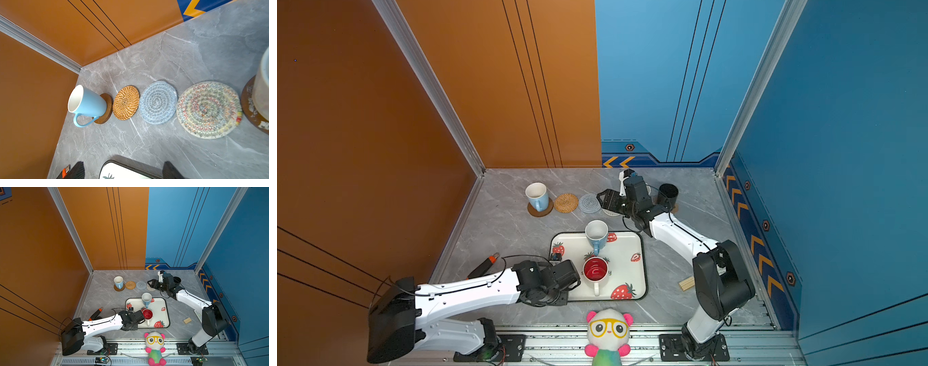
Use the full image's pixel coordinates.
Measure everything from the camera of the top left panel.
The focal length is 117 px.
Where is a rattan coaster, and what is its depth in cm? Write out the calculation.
Pixel: (126, 103)
Edges: (120, 119), (132, 85)
Size in pixels = √((132 - 120)² + (119 - 85)²) = 36 px
Actual size ≈ 10.7 cm
Depth = focal length · actual size / size in pixels = 117 · 10.7 / 36 = 34.8 cm
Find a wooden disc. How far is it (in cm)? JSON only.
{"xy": [109, 107], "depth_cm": 40.2}
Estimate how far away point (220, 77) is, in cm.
23.2
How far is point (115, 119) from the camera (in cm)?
38.4
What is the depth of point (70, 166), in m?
0.462
